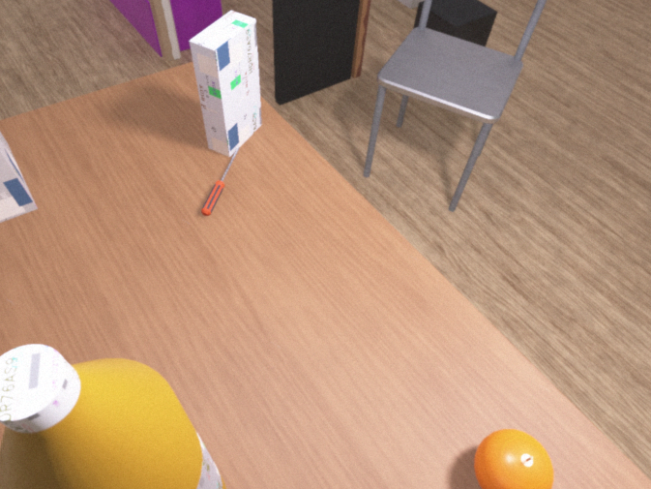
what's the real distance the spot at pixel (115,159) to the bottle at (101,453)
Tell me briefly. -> About 57.3 centimetres, straight-line.
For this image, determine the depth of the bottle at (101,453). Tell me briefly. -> Maybe 20.5 centimetres.
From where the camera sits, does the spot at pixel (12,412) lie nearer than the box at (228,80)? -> yep
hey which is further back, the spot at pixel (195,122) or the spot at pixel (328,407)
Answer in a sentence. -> The spot at pixel (195,122) is further.
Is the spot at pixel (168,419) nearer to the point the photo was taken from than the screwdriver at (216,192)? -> yep
